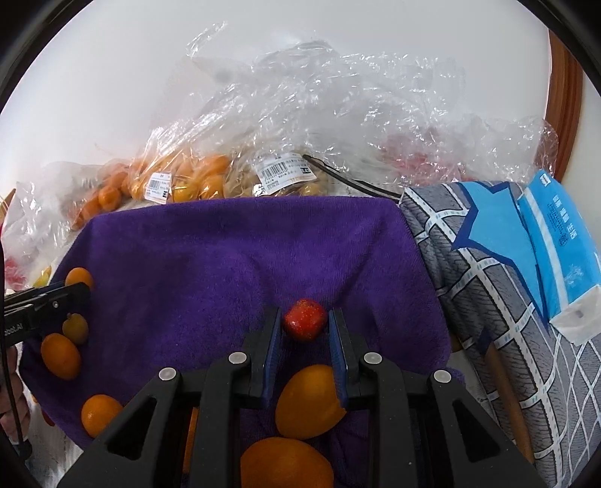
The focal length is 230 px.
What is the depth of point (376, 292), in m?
0.14
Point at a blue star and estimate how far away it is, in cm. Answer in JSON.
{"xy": [488, 240], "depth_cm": 12.3}
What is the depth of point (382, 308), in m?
0.13
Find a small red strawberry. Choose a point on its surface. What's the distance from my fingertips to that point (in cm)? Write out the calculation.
Where the fingertips would meet: pixel (306, 318), depth ≈ 12.9 cm
Small red strawberry: pixel (304, 319), depth ≈ 11.3 cm
Forward = object depth − fingertip depth = 11.3 − 12.9 = -1.6 cm
Right of the fingertips ≈ -0.1 cm
Down from the fingertips ≈ -0.4 cm
Distance = √(forward² + right² + down²) = √((-1.6)² + (-0.1)² + (-0.4)²) = 1.7 cm
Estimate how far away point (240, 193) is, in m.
0.21
